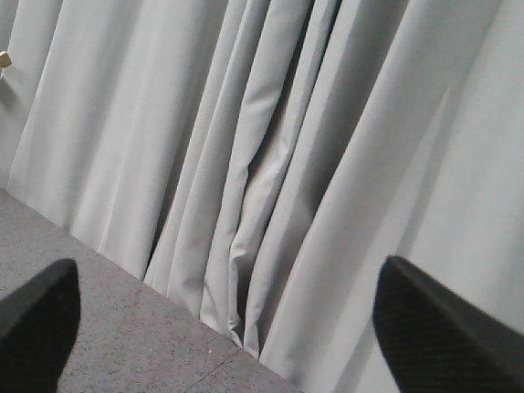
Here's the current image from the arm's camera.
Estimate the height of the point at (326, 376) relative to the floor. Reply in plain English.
Relative to the floor, the height of the point at (326, 376) is 25 mm.
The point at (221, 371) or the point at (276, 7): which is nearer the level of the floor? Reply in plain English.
Of the point at (221, 371) and the point at (276, 7), the point at (221, 371) is lower.
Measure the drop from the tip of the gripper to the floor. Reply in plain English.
The fingertips are 317 mm off the floor.
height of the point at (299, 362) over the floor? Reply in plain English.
The point at (299, 362) is 24 mm above the floor.
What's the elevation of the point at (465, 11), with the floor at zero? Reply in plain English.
Relative to the floor, the height of the point at (465, 11) is 516 mm.
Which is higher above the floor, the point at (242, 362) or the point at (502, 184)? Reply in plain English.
The one that's higher is the point at (502, 184).
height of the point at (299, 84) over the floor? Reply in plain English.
Relative to the floor, the height of the point at (299, 84) is 380 mm.
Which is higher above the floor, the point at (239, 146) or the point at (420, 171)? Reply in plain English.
The one that's higher is the point at (420, 171).
